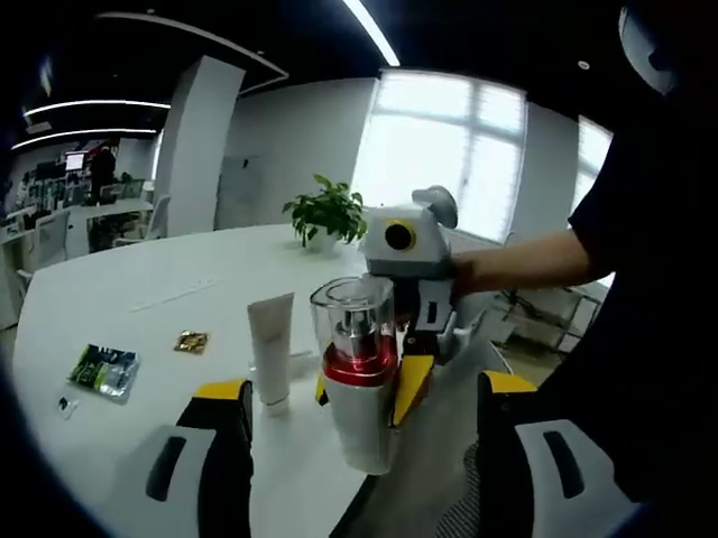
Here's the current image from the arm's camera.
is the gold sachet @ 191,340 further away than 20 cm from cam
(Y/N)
Y.

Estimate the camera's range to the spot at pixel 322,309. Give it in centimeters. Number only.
11.1

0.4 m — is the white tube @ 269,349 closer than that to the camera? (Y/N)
Y.

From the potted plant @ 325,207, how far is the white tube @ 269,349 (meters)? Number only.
0.859

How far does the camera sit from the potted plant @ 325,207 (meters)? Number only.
1.018

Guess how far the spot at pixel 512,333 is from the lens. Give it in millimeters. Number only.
2207

